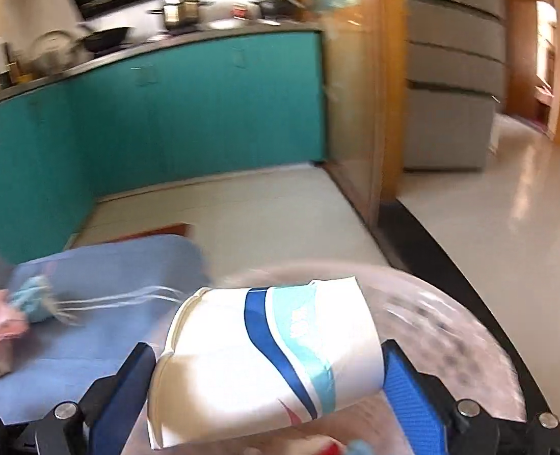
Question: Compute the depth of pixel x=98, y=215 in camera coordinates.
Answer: 1.48 m.

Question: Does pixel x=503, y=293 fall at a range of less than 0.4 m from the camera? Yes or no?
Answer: No.

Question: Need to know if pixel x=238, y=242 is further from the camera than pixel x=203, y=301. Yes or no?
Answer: Yes.

